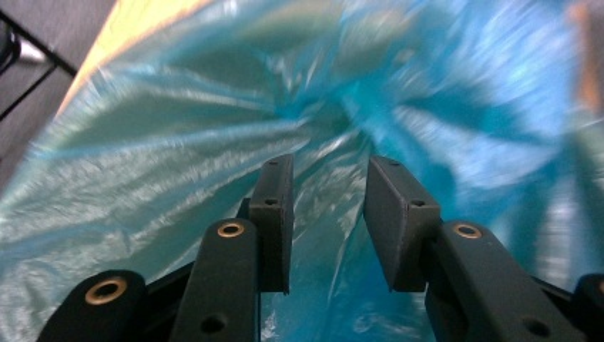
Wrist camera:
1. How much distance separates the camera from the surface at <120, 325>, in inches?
1.9
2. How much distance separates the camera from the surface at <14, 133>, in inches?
46.3
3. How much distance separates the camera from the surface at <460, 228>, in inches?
2.8
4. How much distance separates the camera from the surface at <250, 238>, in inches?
2.6
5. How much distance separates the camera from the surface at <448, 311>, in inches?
2.4
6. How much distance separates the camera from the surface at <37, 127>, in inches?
46.0
